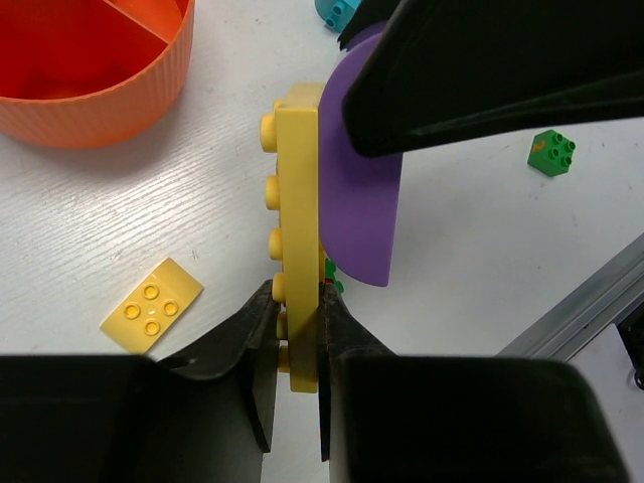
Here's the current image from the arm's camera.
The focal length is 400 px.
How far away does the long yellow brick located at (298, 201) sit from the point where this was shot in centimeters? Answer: roughly 10.0cm
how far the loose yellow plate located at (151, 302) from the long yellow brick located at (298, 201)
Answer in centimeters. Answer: roughly 18.6cm
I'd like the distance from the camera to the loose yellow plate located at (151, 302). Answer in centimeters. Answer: roughly 25.0cm
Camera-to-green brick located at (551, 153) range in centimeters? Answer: roughly 35.9cm
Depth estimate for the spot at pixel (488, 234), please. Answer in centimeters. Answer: roughly 35.8cm
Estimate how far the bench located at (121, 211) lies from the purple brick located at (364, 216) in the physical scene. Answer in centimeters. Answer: roughly 21.5cm
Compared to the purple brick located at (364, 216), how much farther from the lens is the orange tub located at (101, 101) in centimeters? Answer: roughly 7.9cm
